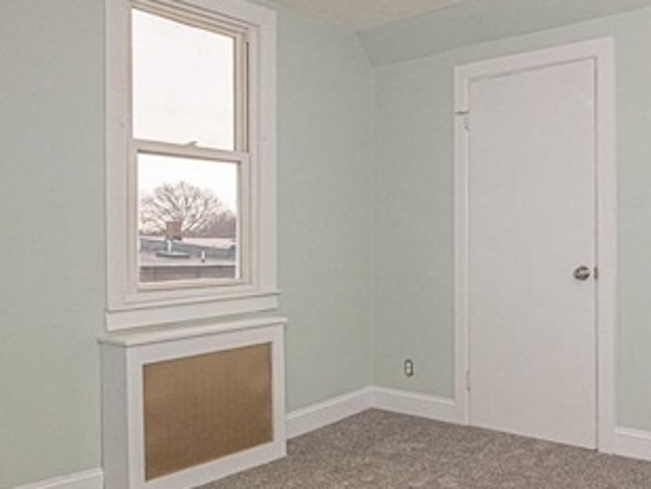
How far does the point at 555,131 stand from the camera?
3.68 meters

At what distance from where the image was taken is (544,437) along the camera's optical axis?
3.68 m

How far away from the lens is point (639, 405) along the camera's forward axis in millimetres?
3317

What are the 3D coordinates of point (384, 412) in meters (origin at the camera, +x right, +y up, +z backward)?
(0.40, -1.12, -4.40)

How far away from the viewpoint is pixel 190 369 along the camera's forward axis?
125 inches

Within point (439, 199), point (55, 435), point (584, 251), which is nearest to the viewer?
point (55, 435)

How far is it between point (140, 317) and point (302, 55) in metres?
1.84

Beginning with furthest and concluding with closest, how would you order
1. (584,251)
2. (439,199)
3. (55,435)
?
(439,199)
(584,251)
(55,435)

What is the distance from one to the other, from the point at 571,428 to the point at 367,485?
129 centimetres

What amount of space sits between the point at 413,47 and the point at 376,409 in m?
2.37

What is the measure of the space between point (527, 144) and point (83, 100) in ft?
7.60

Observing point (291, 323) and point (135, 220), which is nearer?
point (135, 220)

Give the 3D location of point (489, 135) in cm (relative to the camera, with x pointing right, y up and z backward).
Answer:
(99, 64, -397)

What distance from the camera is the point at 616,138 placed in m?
3.44

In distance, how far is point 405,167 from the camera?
4.41 meters

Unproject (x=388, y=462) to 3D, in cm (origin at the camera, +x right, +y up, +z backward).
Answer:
(33, -112, -337)

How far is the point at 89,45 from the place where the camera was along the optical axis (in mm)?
3087

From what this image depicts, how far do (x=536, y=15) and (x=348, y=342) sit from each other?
2.25 meters

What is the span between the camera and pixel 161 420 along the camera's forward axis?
3042 mm

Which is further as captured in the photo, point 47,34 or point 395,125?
point 395,125

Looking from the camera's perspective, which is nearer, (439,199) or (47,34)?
(47,34)

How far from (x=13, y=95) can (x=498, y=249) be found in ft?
8.47

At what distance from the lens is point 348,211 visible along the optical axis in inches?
173
